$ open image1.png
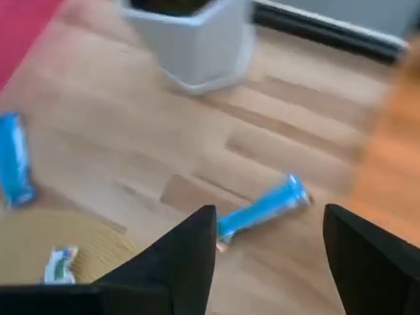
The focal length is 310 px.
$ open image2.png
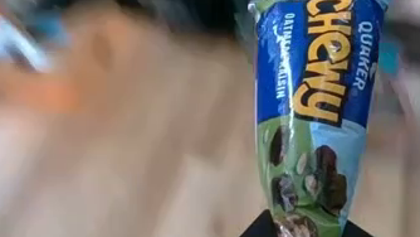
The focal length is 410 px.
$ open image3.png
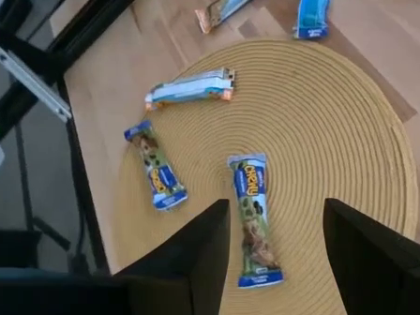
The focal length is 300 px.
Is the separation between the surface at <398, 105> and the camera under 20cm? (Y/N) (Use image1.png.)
N.
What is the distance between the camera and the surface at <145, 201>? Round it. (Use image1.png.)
Approximately 38cm.
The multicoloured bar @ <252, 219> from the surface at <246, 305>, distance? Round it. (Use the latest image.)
Approximately 9cm.
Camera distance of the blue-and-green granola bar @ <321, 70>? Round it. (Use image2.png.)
Approximately 8cm.
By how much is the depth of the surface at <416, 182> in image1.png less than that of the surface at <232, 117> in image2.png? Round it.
12cm.
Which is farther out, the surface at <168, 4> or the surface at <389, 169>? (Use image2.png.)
The surface at <168, 4>.
